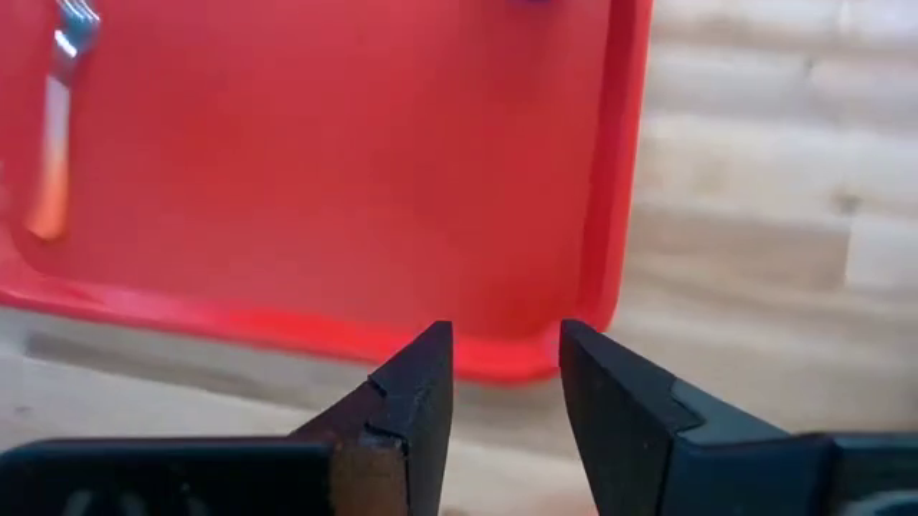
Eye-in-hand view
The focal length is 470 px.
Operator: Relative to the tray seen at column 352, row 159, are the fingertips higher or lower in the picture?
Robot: lower
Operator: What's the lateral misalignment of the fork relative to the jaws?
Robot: 29.7 centimetres left
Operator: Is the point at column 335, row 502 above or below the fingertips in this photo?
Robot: below
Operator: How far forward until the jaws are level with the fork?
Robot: 28.0 centimetres
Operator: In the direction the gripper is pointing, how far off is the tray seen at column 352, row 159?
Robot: 21.9 centimetres
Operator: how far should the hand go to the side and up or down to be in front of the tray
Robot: 8.9 centimetres left, then 0.9 centimetres up
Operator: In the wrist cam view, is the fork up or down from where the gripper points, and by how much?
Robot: 9.7 centimetres up
